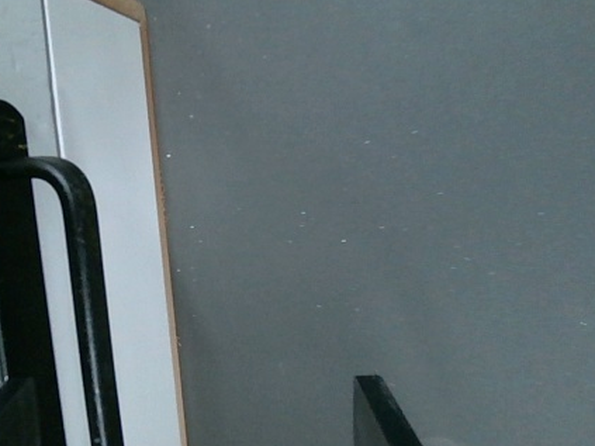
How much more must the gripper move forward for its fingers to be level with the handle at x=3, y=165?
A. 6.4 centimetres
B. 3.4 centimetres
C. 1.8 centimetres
B
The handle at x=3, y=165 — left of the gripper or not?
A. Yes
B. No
A
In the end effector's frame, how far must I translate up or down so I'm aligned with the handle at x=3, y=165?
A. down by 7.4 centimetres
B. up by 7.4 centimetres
B
